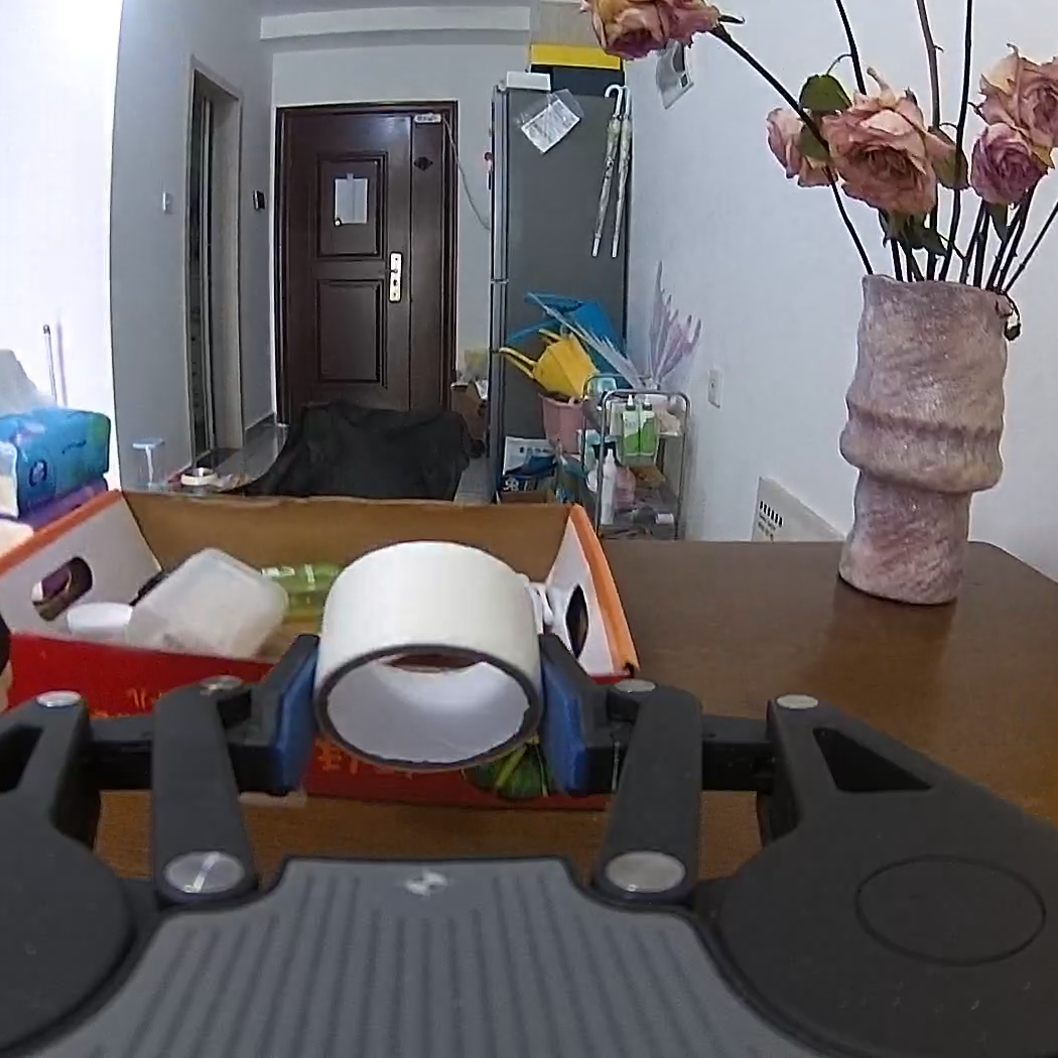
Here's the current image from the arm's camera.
Is it false that the pink vase is closer to the camera than the white tape roll?
Answer: yes
Wedging a spacer between the pink vase and the white tape roll, should it be placed just left or right of the pink vase in the image?
Answer: left
In a mirror-image copy of the picture, is the pink vase farther left than the white tape roll?
Answer: yes
Suppose the white tape roll and the pink vase traded containers that were each made to measure. Which would end up with spare room, the white tape roll or the pink vase?
Answer: the white tape roll
Viewing this photo on a small screen that starts at the top and scrolls down, which of the pink vase or the white tape roll comes into view last?
Answer: the white tape roll
Compared with the pink vase, is the white tape roll the object that calls for a narrower grip from the robot hand?
Answer: yes
